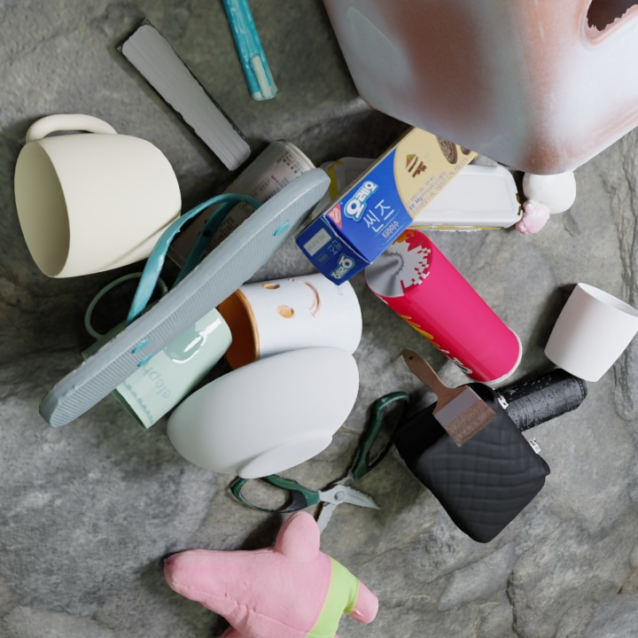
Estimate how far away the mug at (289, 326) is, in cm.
71.9
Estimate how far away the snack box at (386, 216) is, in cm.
67.5
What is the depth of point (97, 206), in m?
0.542
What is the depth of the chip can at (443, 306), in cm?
78.6
